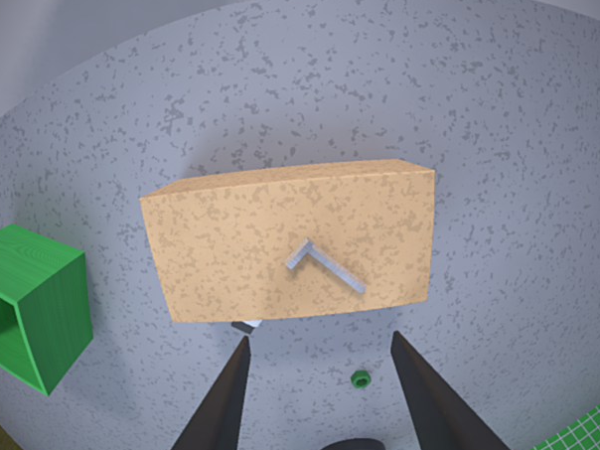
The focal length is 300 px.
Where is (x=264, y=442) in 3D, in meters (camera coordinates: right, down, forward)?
(-0.041, 0.251, 0.282)

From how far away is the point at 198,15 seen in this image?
0.516 ft

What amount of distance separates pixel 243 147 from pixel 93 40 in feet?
3.527

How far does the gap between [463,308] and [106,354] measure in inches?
13.51

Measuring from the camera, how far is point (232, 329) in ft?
0.750

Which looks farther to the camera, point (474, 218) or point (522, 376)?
point (522, 376)

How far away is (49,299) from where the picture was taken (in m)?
0.160

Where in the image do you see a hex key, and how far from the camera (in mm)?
(325, 261), 141 mm

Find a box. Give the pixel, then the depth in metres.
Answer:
(265, 223), 0.141 metres

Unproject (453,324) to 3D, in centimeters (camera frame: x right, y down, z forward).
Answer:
(13.7, 8.9, 23.4)

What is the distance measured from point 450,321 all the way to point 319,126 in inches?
7.75

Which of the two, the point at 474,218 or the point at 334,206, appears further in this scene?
the point at 474,218

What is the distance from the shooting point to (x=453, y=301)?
0.743ft

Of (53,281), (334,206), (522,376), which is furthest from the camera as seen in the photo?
(522,376)

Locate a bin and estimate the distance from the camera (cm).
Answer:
(39, 303), 14.8 cm

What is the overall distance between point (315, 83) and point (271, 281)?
0.123m

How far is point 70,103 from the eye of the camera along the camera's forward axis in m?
0.169

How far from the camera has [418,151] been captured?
18.9 cm

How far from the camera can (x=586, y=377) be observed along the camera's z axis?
0.298 metres

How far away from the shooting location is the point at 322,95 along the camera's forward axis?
0.177m

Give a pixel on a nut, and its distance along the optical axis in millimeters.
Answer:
[361, 381], 247 millimeters
